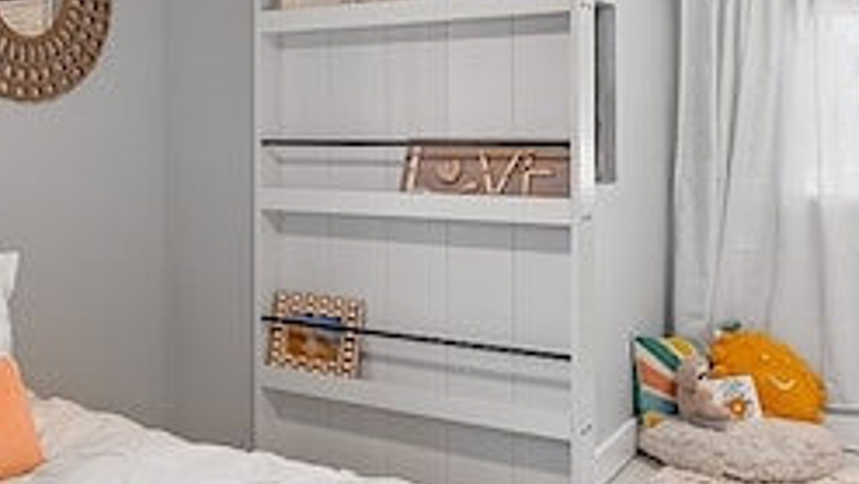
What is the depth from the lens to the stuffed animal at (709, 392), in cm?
458.6
